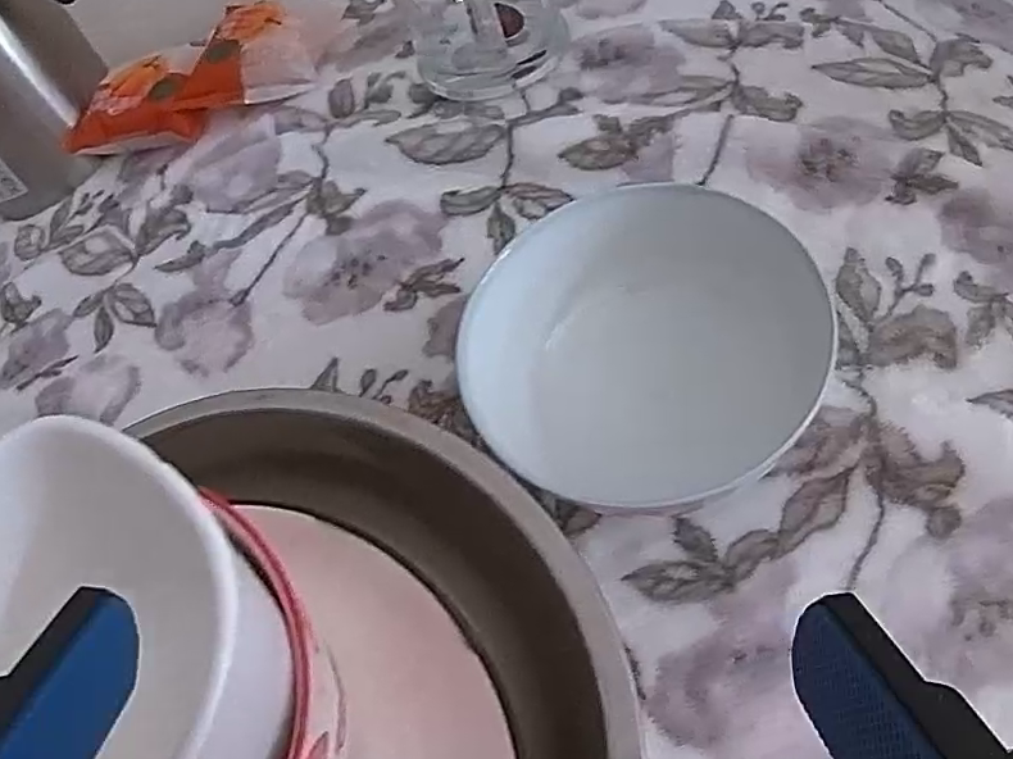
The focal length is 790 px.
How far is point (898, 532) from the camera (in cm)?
21.9
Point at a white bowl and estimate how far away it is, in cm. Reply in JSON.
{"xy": [646, 346], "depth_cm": 25.8}
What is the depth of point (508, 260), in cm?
25.8
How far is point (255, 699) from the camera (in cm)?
13.5
